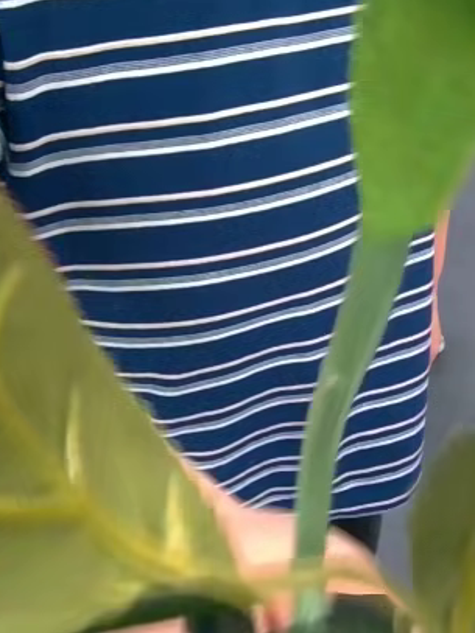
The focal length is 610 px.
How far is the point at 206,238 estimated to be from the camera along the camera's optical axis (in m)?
0.46

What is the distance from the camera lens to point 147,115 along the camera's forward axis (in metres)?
0.41

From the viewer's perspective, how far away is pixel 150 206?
0.45m

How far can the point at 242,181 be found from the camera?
44.6 cm

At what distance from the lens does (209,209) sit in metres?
0.45

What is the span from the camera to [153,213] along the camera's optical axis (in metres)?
0.45

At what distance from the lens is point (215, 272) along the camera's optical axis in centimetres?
48.0

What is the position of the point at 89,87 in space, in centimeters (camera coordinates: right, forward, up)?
(-9.5, 39.9, 14.8)

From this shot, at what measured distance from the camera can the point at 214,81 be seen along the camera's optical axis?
0.41m

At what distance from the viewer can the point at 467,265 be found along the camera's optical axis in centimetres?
229.8
